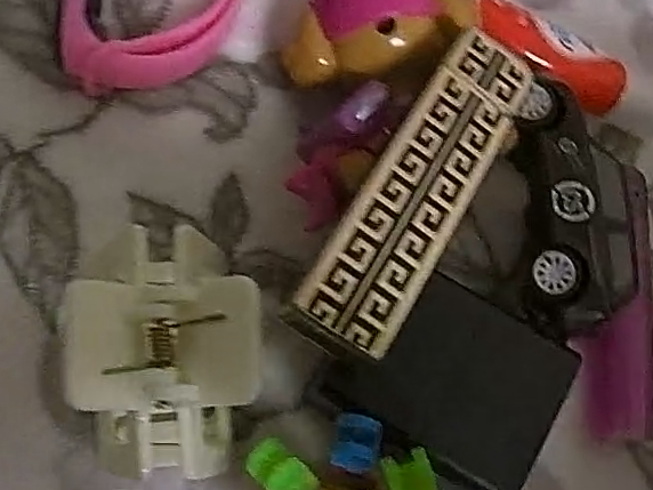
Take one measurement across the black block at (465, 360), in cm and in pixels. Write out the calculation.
Actual span ~ 3.6 cm
Endpoints: (412, 444), (499, 307)
Apparent span = sqrt((499 - 412)**2 + (444 - 307)**2) = 162 px
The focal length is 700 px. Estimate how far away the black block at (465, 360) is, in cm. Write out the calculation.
Depth = focal length * actual span / apparent span = 700 * 3.6 / 162 = 15.6 cm
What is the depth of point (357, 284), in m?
0.134
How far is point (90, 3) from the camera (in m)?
0.162
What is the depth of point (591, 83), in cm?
18.0
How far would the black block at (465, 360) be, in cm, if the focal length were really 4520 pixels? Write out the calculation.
Depth = focal length * actual span / apparent span = 4520 * 3.6 / 162 = 100.4 cm
